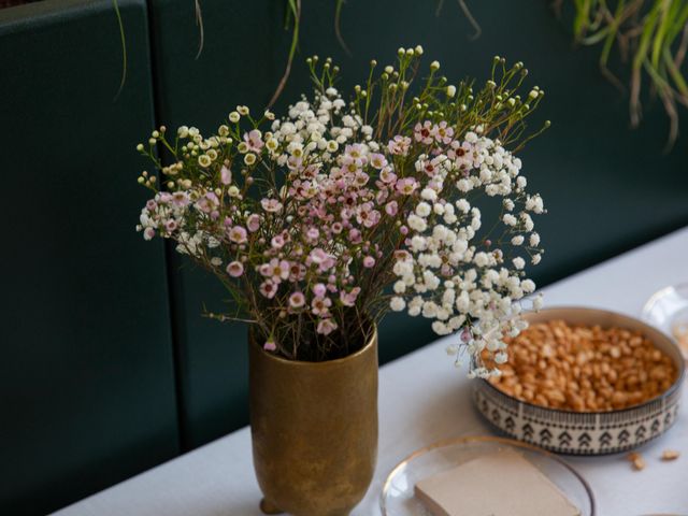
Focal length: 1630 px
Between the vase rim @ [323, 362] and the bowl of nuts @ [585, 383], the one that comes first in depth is the vase rim.
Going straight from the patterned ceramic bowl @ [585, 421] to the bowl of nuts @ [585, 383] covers 0.07 m.
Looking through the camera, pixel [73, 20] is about 1.11 m away.
